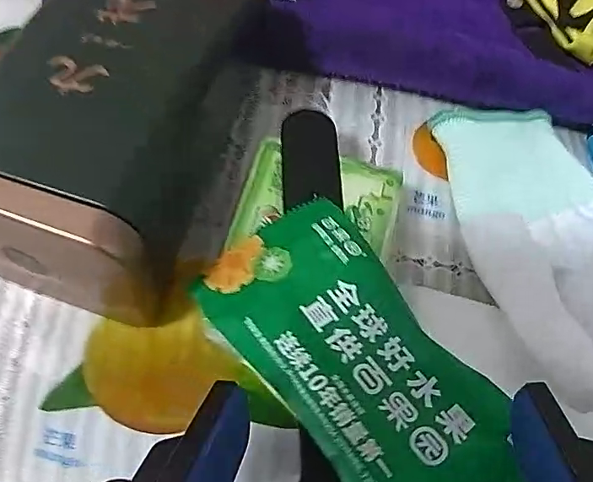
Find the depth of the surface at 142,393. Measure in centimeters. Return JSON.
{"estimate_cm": 16.4}
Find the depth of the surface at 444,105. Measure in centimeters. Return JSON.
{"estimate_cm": 24.0}
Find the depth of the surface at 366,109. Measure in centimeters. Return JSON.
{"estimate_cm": 23.1}
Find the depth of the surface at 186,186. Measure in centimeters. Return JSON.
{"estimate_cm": 16.5}
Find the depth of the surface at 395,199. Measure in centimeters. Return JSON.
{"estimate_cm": 18.2}
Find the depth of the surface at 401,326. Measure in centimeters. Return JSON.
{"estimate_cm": 13.9}
